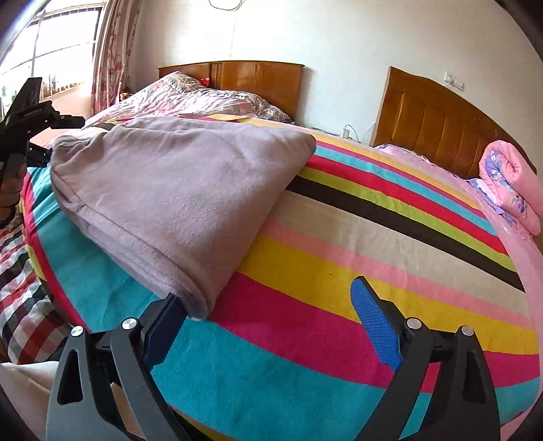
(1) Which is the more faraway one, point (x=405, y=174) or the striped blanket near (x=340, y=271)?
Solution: point (x=405, y=174)
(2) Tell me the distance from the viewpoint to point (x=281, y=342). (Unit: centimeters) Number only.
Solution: 11.3
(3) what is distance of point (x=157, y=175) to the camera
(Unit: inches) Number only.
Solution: 6.4
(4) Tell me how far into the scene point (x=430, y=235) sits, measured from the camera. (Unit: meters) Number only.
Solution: 0.218
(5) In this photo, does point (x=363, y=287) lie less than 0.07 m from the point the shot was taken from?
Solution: No
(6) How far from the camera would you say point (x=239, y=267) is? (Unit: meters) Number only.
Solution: 0.153
